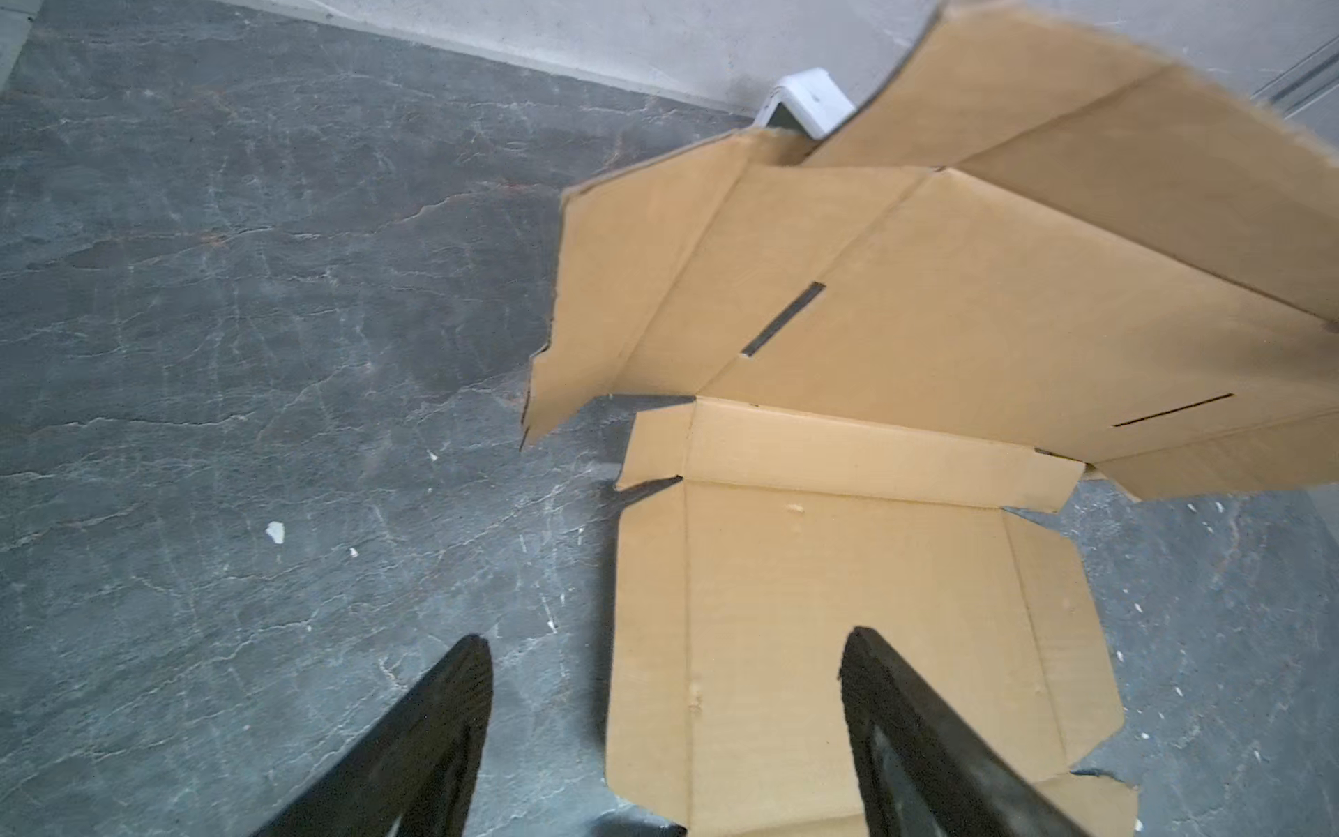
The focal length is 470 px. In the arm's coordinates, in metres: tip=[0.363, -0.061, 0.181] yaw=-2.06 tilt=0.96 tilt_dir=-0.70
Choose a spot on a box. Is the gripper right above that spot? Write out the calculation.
Box: pixel (1006, 289)
Spot straight below the gripper: (568, 656)
Gap right in the picture ≈ 0.123 m
Gap up in the picture ≈ 0.107 m
Picture right, in the arm's axes = (cos(yaw), sin(yaw)) = (cos(-2.06), sin(-2.06)) = (-0.470, -0.883)
Picture up, in the arm's axes = (-sin(yaw), cos(yaw)) = (0.883, -0.470)
Move = gap right × picture right + gap up × picture up = 0.123 × (-0.470, -0.883) + 0.107 × (0.883, -0.470) = (0.037, -0.159) m
Goal = tip + move = (0.363, -0.061) + (0.037, -0.159) = (0.400, -0.220) m
Distance to move = √(0.037² + (-0.159)²) = 0.163 m
Lined up (within 0.02 m)? 0.163 ≥ 0.02, so no
